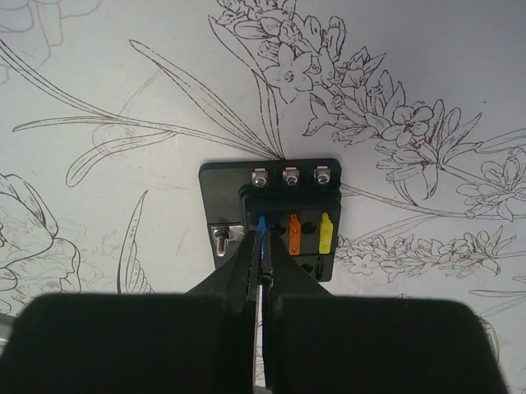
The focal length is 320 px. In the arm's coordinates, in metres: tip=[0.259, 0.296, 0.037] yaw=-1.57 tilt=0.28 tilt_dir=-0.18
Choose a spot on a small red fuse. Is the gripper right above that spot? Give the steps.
Small red fuse: pixel (294, 227)
Spot straight below the gripper: (252, 219)
Offset right in the picture: about 0.021 m
Offset up in the picture: about -0.005 m
Picture right, in the arm's axes = (cos(yaw), sin(yaw)) = (cos(-1.57), sin(-1.57)) = (0.001, -1.000)
Picture up, in the arm's axes = (-sin(yaw), cos(yaw)) = (1.000, 0.001)
Move = offset right * picture right + offset up * picture up = 0.021 * (0.001, -1.000) + (-0.005) * (1.000, 0.001) = (-0.005, -0.021) m
Goal = tip + move = (0.259, 0.296) + (-0.005, -0.021) = (0.254, 0.275) m
Distance to move = sqrt((-0.005)^2 + (-0.021)^2) = 0.022 m
Lined up (within 0.02 m)? 0.022 >= 0.02, so no
